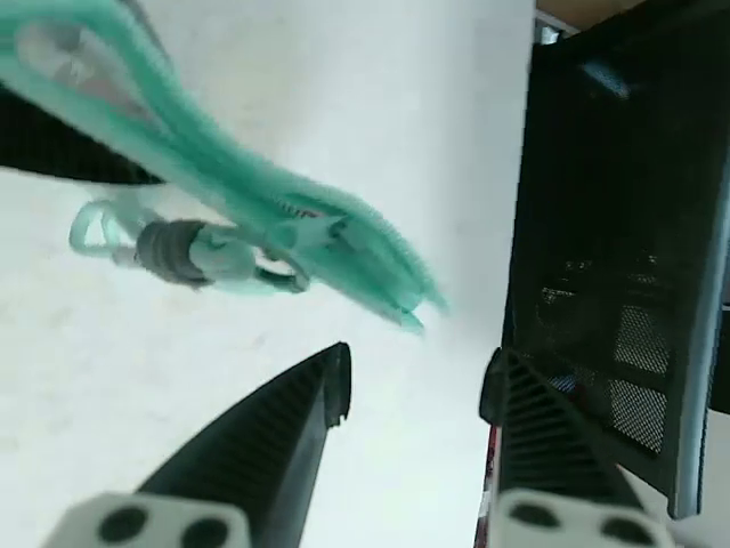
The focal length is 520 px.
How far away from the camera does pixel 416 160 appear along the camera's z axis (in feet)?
1.550

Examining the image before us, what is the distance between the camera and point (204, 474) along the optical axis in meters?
0.088

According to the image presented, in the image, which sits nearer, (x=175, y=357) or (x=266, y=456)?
(x=266, y=456)

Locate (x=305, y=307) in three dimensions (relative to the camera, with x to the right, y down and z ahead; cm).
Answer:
(-4.2, 3.2, 41.0)

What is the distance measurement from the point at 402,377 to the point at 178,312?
24.6 centimetres

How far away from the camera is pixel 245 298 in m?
0.370

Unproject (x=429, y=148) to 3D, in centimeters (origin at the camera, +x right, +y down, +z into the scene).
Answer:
(6.6, -11.0, 48.1)

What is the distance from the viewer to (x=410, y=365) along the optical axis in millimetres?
513

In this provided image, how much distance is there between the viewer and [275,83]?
1.188 feet

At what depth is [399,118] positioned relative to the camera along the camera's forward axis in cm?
45.0

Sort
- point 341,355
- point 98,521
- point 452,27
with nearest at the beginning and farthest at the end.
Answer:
point 98,521 → point 341,355 → point 452,27

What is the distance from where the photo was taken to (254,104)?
354mm

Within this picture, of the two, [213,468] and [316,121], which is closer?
[213,468]

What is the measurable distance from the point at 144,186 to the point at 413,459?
15.27 inches

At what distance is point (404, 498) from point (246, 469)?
19.76 inches

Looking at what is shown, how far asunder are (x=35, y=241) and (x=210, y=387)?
0.148 m

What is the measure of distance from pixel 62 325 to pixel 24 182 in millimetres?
80

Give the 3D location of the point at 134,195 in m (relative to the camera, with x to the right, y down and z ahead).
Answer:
(-0.132, -0.042, 0.306)

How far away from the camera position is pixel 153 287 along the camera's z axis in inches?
12.72

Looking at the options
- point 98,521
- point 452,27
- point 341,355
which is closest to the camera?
point 98,521

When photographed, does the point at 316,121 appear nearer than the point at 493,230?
Yes

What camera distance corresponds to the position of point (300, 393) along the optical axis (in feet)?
0.367

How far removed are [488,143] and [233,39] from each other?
30.3 cm
